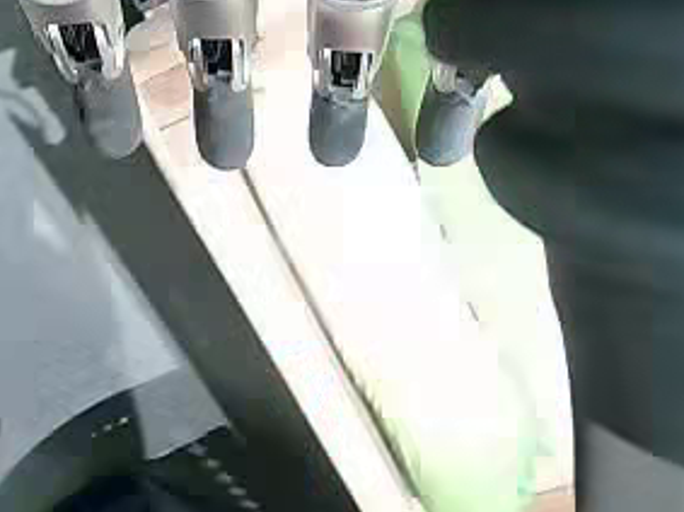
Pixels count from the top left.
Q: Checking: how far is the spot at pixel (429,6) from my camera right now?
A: ~7.2 cm
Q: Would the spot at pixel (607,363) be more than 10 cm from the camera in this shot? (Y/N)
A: N
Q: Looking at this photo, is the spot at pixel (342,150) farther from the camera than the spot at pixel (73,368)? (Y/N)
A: N
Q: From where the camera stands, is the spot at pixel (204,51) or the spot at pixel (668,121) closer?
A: The spot at pixel (668,121)
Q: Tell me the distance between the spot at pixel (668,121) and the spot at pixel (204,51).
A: ~11.6 cm
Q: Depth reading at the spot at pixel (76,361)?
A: ~71.0 cm
